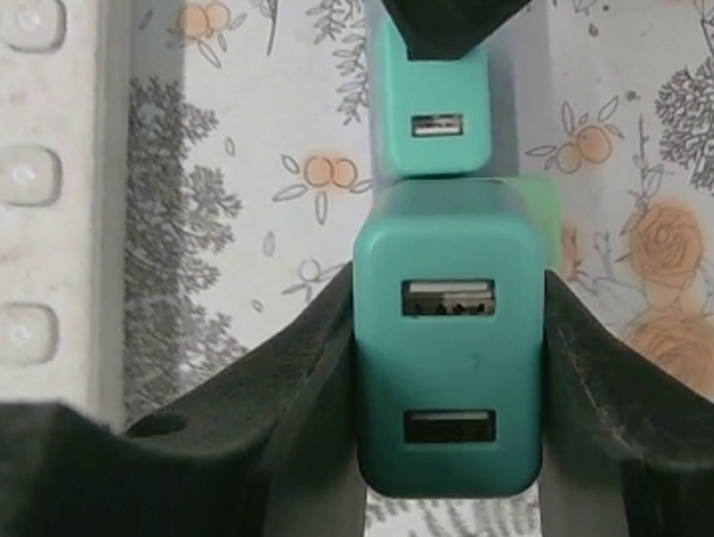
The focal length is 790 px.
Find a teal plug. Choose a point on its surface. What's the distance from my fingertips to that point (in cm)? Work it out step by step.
Where the fingertips would meet: at (455, 285), depth ≈ 14.9 cm
Teal plug: at (449, 252), depth ≈ 10.5 cm
Forward = object depth − fingertip depth = 10.5 − 14.9 = -4.4 cm
Right of the fingertips ≈ 0.0 cm
Down from the fingertips ≈ -1.0 cm
Distance = √(forward² + right² + down²) = √((-4.4)² + 0.0² + (-1.0)²) = 4.5 cm
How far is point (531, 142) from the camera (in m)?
0.263
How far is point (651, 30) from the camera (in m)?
0.272
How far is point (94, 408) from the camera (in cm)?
21.1
